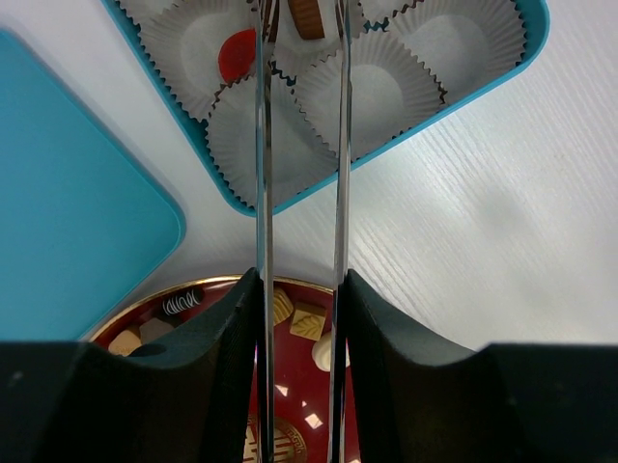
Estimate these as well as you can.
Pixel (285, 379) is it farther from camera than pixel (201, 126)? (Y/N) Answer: Y
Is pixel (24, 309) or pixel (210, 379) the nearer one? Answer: pixel (210, 379)
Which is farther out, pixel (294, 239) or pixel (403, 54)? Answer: pixel (294, 239)
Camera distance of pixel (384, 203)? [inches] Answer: 10in
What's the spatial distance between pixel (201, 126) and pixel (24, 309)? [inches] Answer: 8in
